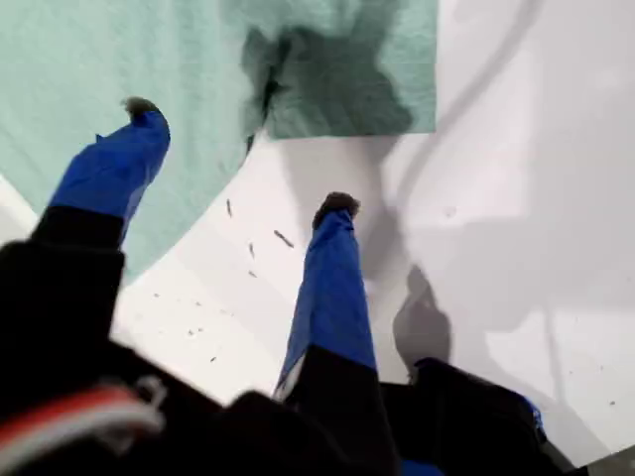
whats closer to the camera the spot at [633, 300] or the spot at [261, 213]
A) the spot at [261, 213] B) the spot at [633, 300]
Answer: B
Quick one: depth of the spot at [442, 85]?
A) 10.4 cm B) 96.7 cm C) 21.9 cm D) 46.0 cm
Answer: C
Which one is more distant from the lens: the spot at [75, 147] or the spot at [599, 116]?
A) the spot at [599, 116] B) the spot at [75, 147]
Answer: B
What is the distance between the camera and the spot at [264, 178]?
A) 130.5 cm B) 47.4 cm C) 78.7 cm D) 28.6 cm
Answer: D
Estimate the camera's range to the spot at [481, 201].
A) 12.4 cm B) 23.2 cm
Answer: B
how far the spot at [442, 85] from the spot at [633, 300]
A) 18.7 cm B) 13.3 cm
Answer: B
